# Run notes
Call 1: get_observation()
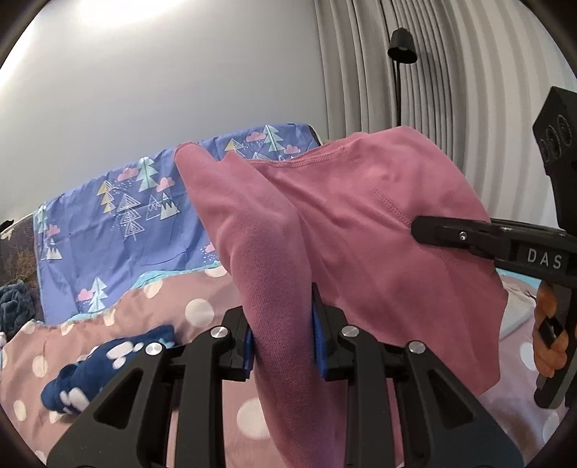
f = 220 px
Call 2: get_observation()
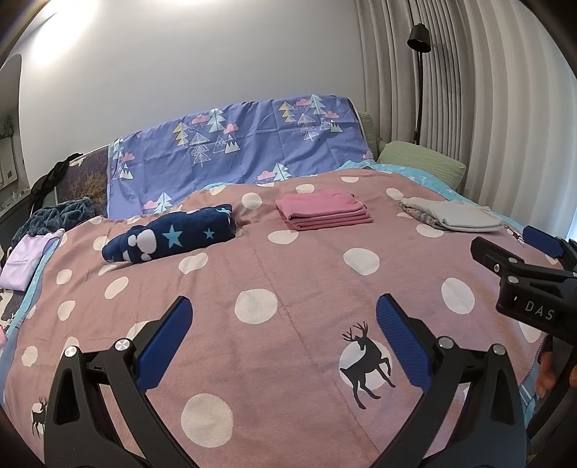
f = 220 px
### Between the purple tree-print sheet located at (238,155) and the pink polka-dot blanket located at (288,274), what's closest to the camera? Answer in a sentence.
That would be the pink polka-dot blanket.

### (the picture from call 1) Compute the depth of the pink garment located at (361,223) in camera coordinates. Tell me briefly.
Around 151 millimetres.

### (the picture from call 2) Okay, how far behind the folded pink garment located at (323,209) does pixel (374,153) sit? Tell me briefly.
Approximately 785 millimetres.

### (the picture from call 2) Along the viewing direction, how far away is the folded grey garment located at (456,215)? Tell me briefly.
Estimated at 428 millimetres.

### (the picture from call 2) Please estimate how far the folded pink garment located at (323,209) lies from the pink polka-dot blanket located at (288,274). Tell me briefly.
224 millimetres or so.

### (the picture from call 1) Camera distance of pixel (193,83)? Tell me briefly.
About 854 millimetres.

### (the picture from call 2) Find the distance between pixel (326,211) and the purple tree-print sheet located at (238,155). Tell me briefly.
Looks like 732 millimetres.

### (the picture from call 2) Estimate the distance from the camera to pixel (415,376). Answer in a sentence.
It's about 63 millimetres away.

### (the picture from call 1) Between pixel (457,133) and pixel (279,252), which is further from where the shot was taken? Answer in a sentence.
Pixel (457,133) lies farther out.

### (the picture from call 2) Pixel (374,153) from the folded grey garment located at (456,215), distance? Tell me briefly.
Roughly 1032 millimetres in a straight line.

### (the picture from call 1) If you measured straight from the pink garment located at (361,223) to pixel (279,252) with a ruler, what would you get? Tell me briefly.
Roughly 79 millimetres.

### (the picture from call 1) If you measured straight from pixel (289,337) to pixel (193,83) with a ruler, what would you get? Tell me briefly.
Looks like 1199 millimetres.

